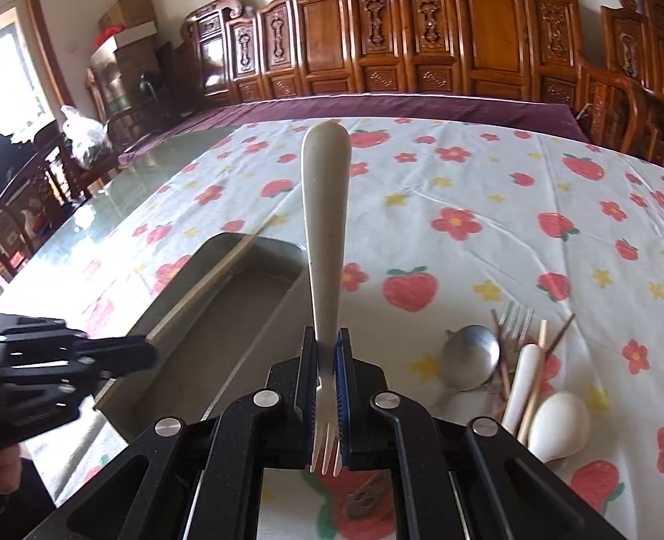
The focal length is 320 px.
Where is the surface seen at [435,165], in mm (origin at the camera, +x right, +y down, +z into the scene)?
(149, -150, 419)

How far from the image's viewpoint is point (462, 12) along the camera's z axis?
0.78m

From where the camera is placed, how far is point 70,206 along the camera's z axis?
1.01m

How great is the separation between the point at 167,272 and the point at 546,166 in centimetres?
56.0

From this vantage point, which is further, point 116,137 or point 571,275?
point 116,137

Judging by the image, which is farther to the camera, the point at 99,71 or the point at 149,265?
the point at 99,71

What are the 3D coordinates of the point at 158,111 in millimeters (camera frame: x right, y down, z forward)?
(-1020, -928, 1480)

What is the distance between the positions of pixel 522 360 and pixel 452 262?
0.13 meters

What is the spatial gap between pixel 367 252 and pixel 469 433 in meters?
0.26

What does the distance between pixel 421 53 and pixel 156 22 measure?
5.804ft

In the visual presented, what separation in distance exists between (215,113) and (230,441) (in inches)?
65.96

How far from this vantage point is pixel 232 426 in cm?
6.8

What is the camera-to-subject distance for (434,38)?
2.938 feet

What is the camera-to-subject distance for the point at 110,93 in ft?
4.39

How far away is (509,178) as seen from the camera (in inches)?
14.50

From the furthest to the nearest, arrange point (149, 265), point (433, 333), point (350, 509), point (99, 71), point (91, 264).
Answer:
1. point (99, 71)
2. point (91, 264)
3. point (149, 265)
4. point (433, 333)
5. point (350, 509)

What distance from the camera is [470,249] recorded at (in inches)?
11.64

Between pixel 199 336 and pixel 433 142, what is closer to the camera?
pixel 199 336

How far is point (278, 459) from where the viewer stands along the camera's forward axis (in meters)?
0.07

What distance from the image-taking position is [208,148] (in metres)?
0.68

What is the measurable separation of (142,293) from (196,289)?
0.391 ft

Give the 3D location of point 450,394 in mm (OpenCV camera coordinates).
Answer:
(86, 90, 203)

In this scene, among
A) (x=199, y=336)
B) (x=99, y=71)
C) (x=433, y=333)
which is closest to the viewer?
(x=433, y=333)
